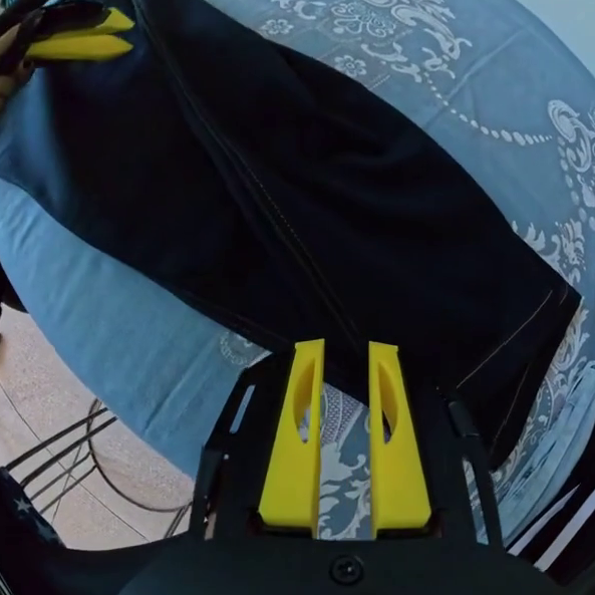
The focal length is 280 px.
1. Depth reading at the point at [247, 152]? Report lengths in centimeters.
27.3
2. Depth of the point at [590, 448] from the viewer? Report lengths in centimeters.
18.4
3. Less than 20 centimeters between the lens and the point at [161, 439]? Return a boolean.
False
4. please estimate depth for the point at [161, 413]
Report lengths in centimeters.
26.2
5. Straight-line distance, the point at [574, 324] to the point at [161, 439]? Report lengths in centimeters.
55.2
